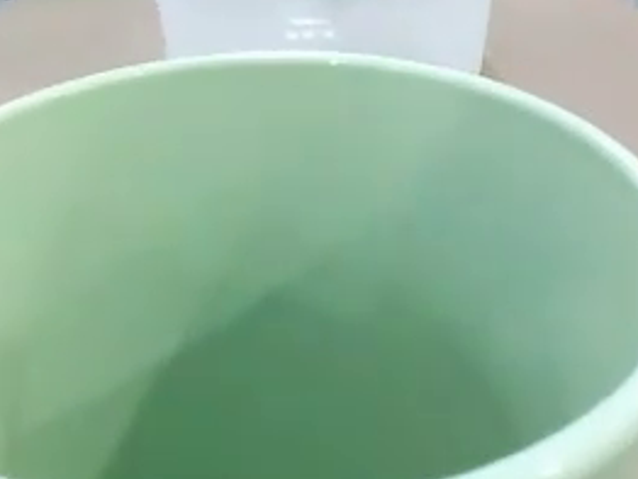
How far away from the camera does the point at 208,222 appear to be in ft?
0.399

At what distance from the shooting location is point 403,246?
0.394 feet

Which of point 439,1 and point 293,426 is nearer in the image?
point 293,426

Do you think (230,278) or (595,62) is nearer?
(230,278)

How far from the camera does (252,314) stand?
12.8 centimetres

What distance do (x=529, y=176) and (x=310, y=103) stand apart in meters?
0.031

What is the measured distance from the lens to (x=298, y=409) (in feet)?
0.444

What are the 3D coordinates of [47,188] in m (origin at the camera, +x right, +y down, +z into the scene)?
(-0.034, -0.007, 0.108)

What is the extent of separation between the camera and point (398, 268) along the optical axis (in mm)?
121

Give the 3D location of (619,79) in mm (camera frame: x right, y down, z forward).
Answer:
(202, -111, 571)

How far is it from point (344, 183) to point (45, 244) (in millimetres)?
40

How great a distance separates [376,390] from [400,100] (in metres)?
0.044

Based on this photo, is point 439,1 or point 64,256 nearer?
point 64,256

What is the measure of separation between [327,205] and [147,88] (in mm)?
29

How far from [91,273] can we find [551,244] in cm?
6.0

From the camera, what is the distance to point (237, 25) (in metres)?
0.517

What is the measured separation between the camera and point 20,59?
0.643 metres

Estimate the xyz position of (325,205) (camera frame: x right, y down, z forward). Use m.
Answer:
(0.001, -0.005, 0.121)

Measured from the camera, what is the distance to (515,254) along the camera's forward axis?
4.26 inches

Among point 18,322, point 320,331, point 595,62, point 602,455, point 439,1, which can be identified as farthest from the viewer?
point 595,62

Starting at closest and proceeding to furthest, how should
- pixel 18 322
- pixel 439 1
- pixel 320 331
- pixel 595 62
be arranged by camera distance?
pixel 18 322 < pixel 320 331 < pixel 439 1 < pixel 595 62

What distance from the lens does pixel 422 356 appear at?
0.406ft
